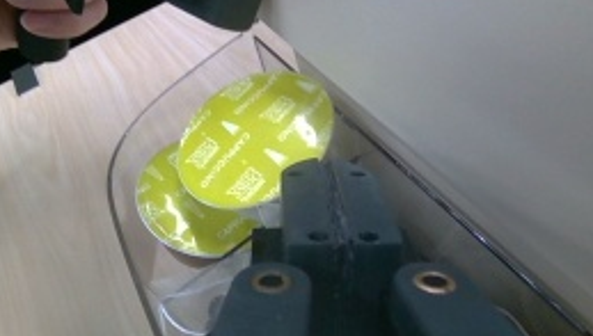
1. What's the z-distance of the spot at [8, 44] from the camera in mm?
237
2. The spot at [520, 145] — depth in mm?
96
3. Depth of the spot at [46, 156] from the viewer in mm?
364
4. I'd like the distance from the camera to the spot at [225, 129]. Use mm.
163
